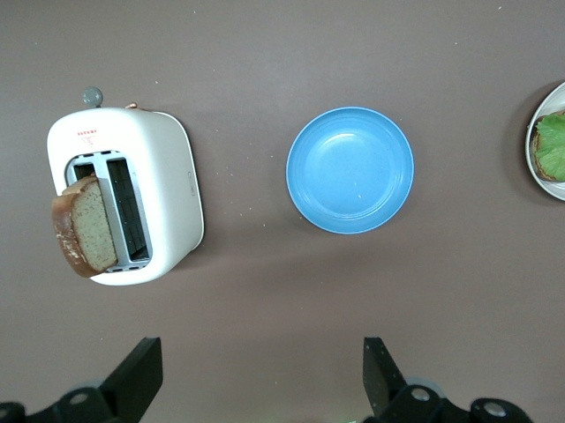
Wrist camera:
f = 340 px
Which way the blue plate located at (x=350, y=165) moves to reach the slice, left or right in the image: left.
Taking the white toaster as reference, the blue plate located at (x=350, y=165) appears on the right side in the photo.
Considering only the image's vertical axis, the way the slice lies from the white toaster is down.
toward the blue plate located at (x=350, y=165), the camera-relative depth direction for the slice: farther
